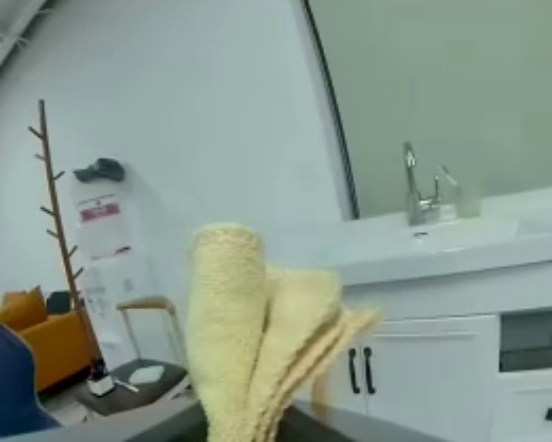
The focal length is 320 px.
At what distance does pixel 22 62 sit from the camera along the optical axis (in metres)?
2.043

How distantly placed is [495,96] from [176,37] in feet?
4.506

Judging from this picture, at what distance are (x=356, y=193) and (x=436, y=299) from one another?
0.700 meters

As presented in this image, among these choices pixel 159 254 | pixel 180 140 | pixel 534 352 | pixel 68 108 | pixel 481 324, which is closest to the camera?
pixel 481 324

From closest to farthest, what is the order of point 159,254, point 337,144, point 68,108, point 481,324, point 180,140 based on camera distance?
1. point 481,324
2. point 337,144
3. point 180,140
4. point 159,254
5. point 68,108

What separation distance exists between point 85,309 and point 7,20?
2378 millimetres

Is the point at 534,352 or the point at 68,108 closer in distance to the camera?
the point at 534,352

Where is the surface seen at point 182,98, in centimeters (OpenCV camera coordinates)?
(-42.7, -57.8, 141.4)

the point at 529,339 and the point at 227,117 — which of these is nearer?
the point at 529,339

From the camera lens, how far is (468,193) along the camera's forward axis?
92.6 cm

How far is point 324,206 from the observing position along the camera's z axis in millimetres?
1210

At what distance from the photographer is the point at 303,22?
1194 mm

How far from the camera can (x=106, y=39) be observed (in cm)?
158.1

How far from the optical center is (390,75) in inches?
45.04

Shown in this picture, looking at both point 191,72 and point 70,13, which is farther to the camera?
point 70,13

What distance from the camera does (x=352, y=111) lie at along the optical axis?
122.9cm

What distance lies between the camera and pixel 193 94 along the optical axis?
1386 mm

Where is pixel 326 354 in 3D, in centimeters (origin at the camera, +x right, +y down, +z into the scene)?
(1.6, 4.2, 9.5)

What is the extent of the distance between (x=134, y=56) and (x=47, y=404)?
2.197m

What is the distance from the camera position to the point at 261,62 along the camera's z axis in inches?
48.57

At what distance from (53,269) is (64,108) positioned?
49.08 inches

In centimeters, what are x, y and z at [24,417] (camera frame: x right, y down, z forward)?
(-86.8, 67.9, 80.4)

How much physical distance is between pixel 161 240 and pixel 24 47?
2148 millimetres
